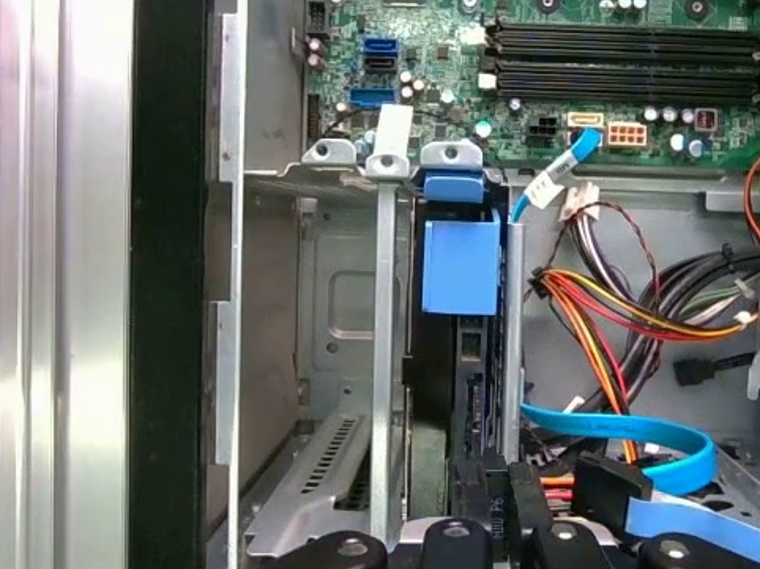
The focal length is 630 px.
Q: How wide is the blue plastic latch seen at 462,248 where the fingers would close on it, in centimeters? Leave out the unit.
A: 2.1
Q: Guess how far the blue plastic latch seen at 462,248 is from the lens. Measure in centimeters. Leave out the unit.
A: 17.5
